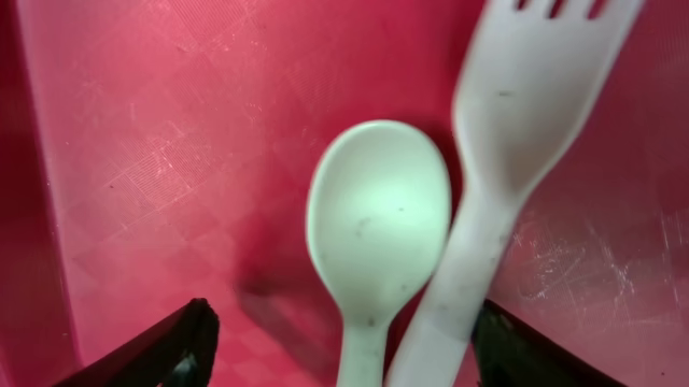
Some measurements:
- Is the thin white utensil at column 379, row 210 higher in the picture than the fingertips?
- Yes.
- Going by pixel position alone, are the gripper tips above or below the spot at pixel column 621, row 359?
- The gripper tips appear above the spot at pixel column 621, row 359 in the photo.
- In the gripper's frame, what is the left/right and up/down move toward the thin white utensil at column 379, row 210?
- It needs 9 millimeters to the right and 34 millimeters up.
